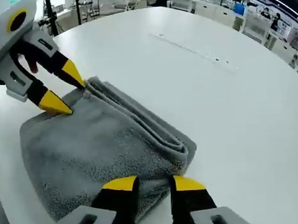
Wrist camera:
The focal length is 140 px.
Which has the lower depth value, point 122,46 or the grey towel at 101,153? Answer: the grey towel at 101,153
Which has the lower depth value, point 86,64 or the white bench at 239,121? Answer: the white bench at 239,121
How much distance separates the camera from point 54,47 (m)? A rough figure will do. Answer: 0.14 m
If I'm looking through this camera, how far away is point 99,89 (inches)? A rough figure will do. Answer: 7 in
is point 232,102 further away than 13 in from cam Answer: no
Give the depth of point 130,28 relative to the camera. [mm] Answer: 447 mm
